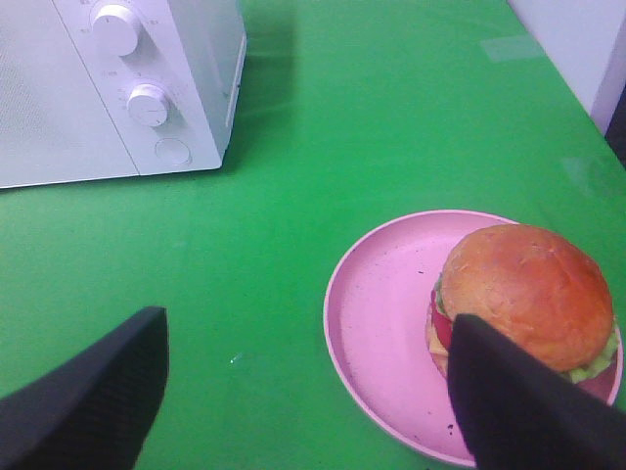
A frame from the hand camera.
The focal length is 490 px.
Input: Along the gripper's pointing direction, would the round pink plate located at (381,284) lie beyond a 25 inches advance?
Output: No
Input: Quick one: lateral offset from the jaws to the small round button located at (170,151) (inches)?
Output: 5.5 inches left
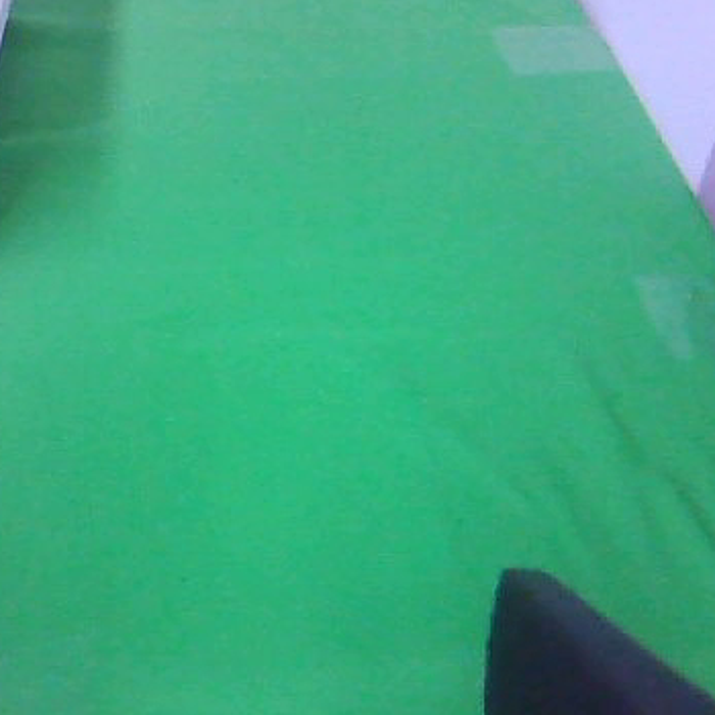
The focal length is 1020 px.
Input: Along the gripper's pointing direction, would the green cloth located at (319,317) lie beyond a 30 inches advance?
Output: No
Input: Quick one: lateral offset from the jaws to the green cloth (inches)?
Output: 2.0 inches right
